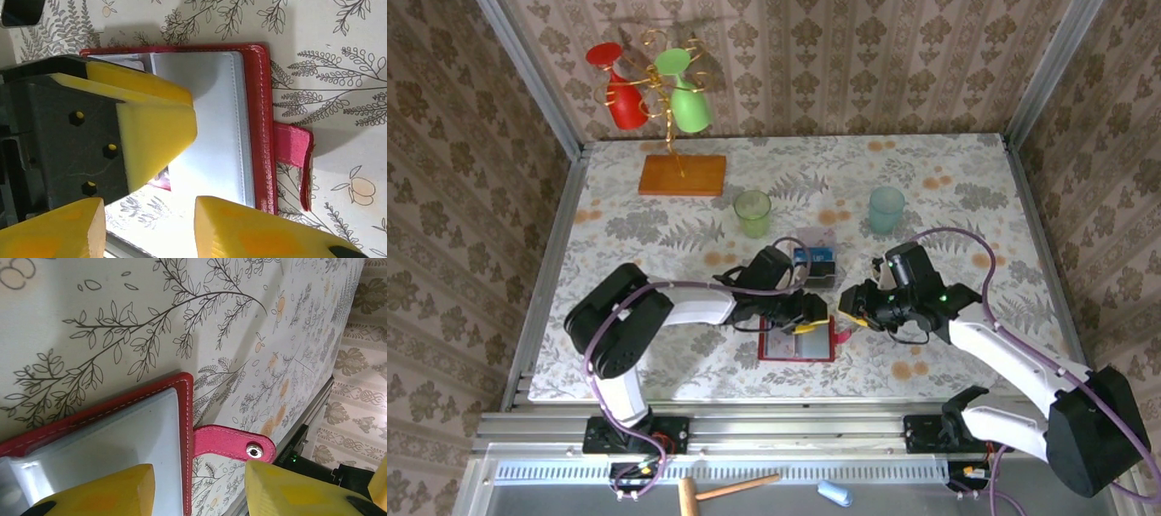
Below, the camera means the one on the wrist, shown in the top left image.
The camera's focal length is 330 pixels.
The straight-line distance between the gripper tips and the small red book-fold card holder at (258,120) is 9.4 cm.
